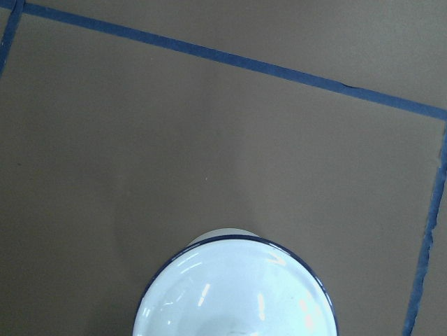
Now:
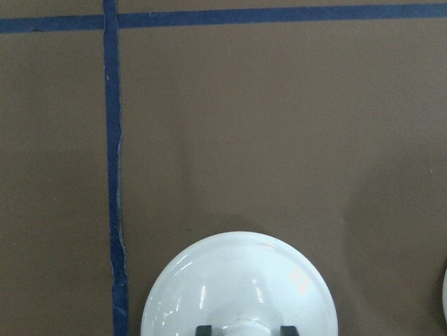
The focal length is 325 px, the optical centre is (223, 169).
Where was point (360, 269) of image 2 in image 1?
[128, 230]
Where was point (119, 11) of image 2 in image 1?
[27, 1]
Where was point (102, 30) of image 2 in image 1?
[10, 10]
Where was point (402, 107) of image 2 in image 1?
[201, 127]
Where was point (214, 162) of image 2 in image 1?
[53, 123]
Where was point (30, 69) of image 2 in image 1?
out of view
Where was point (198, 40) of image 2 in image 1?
[73, 36]
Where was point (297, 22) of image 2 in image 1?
[147, 43]
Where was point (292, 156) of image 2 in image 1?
[109, 136]
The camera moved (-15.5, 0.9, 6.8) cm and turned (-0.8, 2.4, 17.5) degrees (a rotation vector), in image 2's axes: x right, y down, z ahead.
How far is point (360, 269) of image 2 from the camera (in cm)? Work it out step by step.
Same point in image 1: (128, 230)
Lens distortion: small
Corrected for the turn = (128, 230) rotated by (0.8, -2.4, -17.5) degrees = (136, 254)
Shift in x = 136 − 360 = -224 px
Pixels from centre = 136 − 223 = -87 px
Depth = (focal length × move right − pixels from centre × move ahead) ÷ shift = (325 × (-15.5) − (-87) × 6.8) ÷ (-224) = (-5037.5 − (-591.6)) ÷ (-224) = -4445.9 ÷ (-224) = 19.8 cm
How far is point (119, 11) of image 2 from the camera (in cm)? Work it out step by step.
Same point in image 1: (27, 1)
Lens distortion: small
Corrected for the turn = (27, 1) rotated by (0.8, -2.4, -17.5) degrees = (-37, 62)
Shift in x = -37 − 119 = -156 px
Pixels from centre = -37 − 223 = -260 px
Depth = (focal length × move right − pixels from centre × move ahead) ÷ shift = (325 × (-15.5) − (-260) × 6.8) ÷ (-156) = (-5037.5 − (-1768)) ÷ (-156) = -3269.5 ÷ (-156) = 21.0 cm
